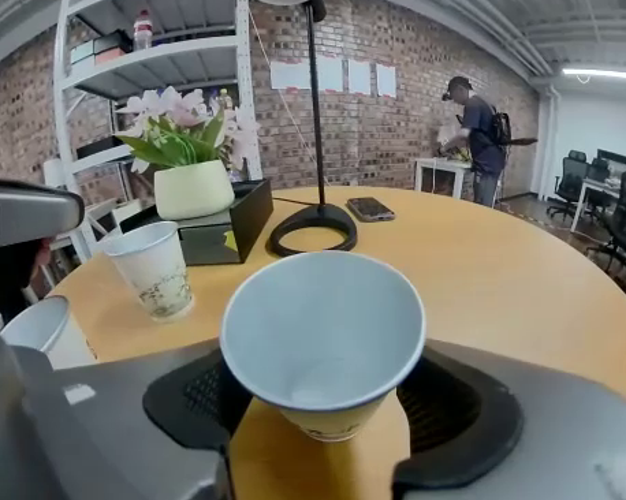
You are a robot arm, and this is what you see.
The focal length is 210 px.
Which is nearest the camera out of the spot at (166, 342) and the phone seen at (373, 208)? spot at (166, 342)
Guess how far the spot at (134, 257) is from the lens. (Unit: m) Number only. 0.142
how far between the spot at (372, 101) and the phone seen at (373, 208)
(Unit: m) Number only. 1.630
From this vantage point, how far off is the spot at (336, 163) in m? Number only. 1.643
